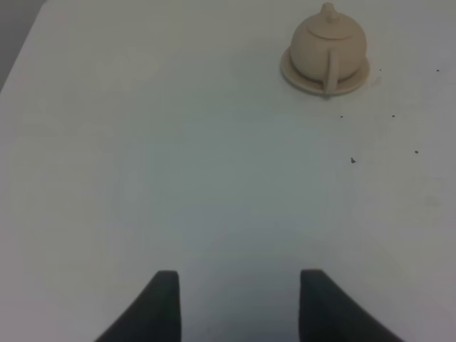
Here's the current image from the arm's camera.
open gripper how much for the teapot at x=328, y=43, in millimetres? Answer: About 102 mm.
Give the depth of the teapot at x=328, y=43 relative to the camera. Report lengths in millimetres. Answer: 477 mm, roughly.
